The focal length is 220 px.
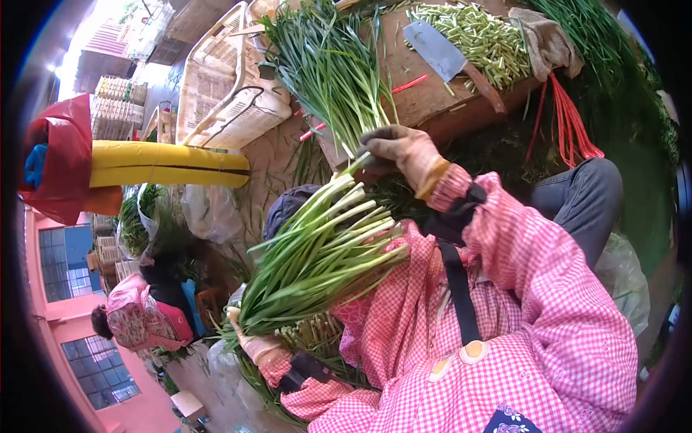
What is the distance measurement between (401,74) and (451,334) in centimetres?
49.7

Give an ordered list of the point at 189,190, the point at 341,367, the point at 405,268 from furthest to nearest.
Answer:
the point at 189,190 → the point at 341,367 → the point at 405,268

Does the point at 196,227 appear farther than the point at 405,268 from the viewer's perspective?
Yes

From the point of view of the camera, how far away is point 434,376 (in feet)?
0.600

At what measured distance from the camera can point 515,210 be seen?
0.209 metres

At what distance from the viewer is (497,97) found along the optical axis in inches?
12.08

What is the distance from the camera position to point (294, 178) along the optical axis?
2.904ft

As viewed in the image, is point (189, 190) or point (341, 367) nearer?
point (341, 367)

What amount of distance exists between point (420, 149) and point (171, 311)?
1198 millimetres

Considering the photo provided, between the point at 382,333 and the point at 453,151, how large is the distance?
0.476 meters

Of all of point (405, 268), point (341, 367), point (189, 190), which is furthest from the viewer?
point (189, 190)

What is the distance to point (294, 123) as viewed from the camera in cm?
86.8

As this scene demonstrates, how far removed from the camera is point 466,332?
0.822 feet

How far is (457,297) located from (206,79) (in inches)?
54.15

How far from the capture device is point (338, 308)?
347 millimetres

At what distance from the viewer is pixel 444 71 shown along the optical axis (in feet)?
1.183

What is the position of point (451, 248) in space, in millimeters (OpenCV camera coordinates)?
(175, 56, 363)

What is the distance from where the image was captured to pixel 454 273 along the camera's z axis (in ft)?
1.035

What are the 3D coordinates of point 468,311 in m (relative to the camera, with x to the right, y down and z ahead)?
(0.167, 0.137, 0.269)

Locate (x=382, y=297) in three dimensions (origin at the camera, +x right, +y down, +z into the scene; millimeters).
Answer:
(45, 123, 322)

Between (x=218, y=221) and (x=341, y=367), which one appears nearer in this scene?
(x=341, y=367)

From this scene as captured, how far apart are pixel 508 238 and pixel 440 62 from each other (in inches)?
15.00

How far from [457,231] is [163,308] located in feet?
3.939
